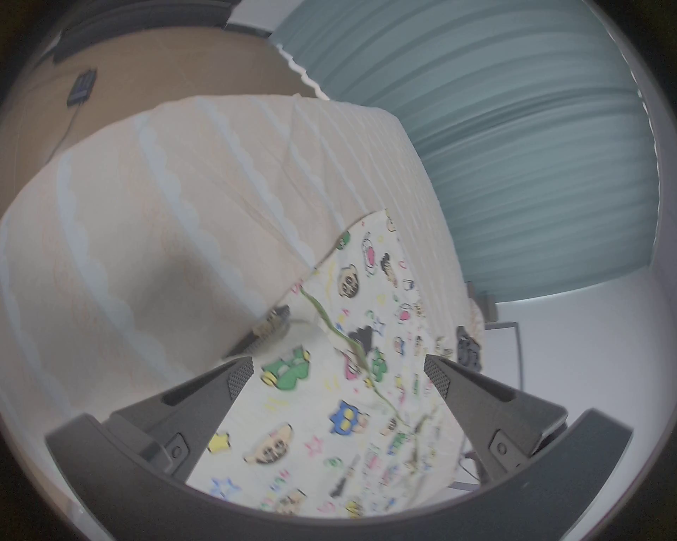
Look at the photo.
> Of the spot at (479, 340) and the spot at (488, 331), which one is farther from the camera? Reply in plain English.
The spot at (488, 331), by depth.
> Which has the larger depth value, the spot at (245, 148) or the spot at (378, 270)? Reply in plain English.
The spot at (378, 270) is more distant.
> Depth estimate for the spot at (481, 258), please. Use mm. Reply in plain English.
1410 millimeters or so.
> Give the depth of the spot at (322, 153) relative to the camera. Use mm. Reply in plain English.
It's about 237 millimeters away.
